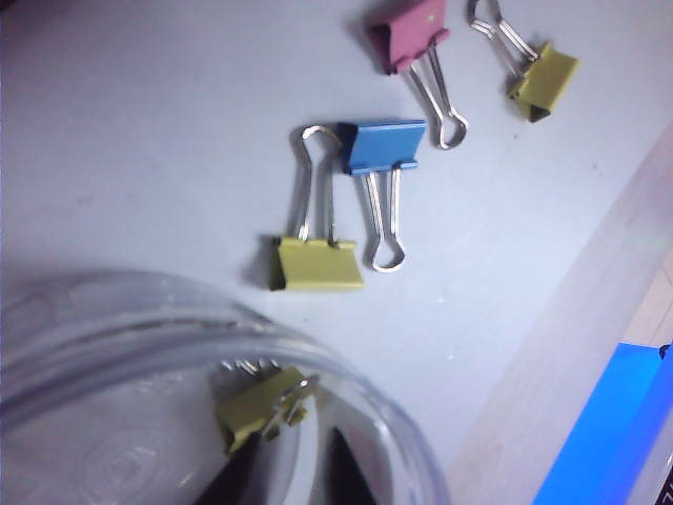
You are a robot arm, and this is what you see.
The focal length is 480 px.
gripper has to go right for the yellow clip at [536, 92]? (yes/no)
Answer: yes
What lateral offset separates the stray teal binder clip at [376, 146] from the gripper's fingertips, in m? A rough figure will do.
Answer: 0.02 m right
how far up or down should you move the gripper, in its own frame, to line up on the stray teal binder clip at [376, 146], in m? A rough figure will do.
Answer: 0.04 m up
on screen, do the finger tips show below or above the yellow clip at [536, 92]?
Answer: below
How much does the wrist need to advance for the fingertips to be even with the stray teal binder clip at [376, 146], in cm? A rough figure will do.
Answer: 8 cm
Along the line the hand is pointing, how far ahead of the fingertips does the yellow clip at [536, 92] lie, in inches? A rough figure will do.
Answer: 5 in
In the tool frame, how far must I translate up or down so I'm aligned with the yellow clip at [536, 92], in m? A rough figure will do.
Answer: 0.05 m up
